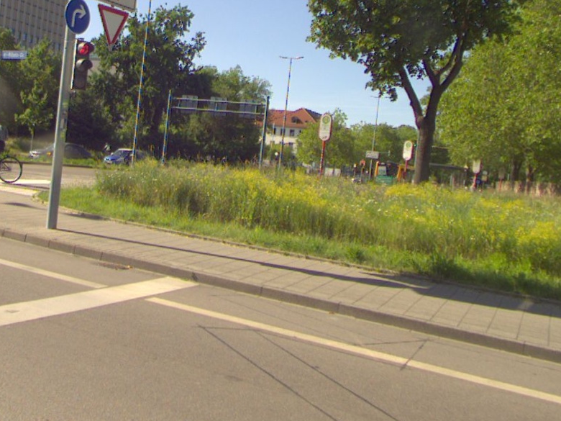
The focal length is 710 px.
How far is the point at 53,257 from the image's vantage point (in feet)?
31.9

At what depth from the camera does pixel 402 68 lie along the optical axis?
2708 centimetres

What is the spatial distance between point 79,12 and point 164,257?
14.2 ft

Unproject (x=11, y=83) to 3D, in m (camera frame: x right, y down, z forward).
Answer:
(-25.32, -11.56, 63.58)

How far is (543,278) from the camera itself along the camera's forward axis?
1199cm

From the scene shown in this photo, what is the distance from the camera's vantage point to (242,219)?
1448 centimetres

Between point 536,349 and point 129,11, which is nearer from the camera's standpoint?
point 536,349

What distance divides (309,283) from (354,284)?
68 centimetres

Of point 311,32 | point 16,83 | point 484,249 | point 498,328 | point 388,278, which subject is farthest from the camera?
point 16,83

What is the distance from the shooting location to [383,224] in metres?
14.0

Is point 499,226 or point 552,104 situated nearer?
point 499,226

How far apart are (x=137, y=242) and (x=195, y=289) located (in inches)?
108

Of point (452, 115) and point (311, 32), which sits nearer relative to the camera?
point (311, 32)

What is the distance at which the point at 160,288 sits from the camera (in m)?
8.76

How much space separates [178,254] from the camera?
10970 mm

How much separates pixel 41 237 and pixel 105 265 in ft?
5.18

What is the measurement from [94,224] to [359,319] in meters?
6.01

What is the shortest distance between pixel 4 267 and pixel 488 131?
5250 centimetres

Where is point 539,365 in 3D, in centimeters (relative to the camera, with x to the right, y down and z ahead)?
(255, 149, 805)

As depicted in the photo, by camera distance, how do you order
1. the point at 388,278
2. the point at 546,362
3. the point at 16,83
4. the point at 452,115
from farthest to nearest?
1. the point at 16,83
2. the point at 452,115
3. the point at 388,278
4. the point at 546,362

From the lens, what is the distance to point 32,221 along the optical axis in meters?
12.4

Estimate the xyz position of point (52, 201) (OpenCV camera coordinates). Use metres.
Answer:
(-5.08, -0.16, 15.33)

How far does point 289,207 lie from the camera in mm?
14209
